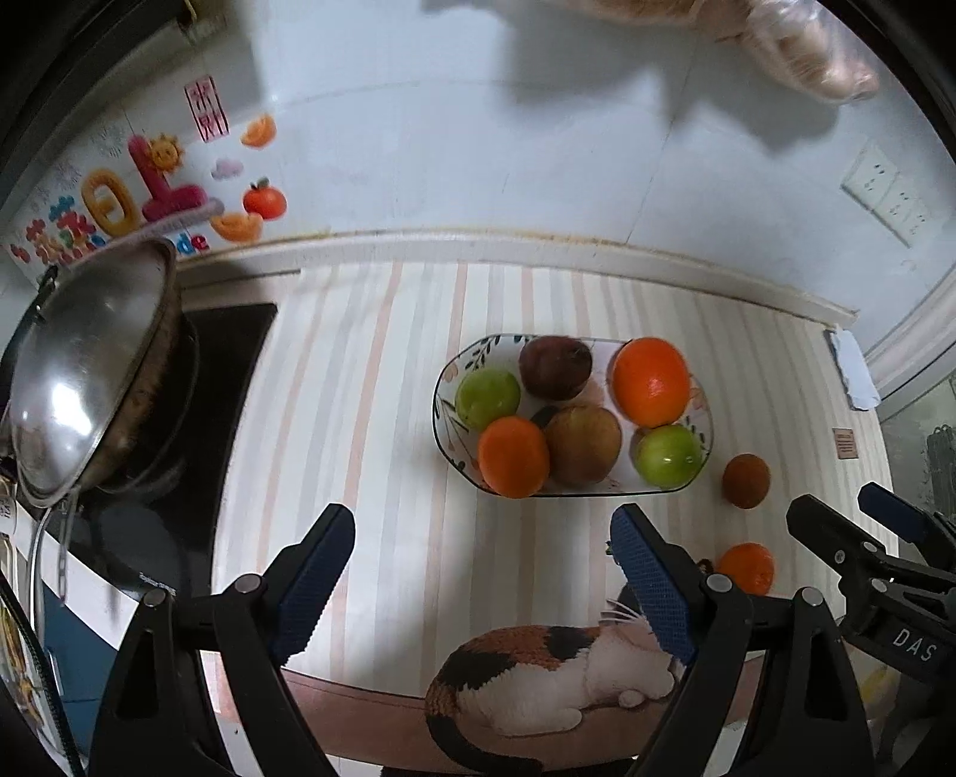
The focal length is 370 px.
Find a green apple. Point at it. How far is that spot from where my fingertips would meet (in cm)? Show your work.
Where the fingertips would meet: pixel (480, 501), depth ≈ 13.1 cm
Green apple: pixel (489, 395), depth ≈ 29.5 cm
Forward = object depth − fingertip depth = 29.5 − 13.1 = 16.4 cm
Right of the fingertips ≈ 0.7 cm
Down from the fingertips ≈ -4.3 cm
Straight-line distance = √(forward² + right² + down²) = √(16.4² + 0.7² + (-4.3)²) = 17.0 cm
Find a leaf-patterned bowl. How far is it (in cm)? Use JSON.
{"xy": [499, 352], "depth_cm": 35.3}
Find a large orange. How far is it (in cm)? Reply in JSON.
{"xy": [649, 370], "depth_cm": 28.7}
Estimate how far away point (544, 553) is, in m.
0.294
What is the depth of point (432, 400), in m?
0.351
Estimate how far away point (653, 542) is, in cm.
8.7
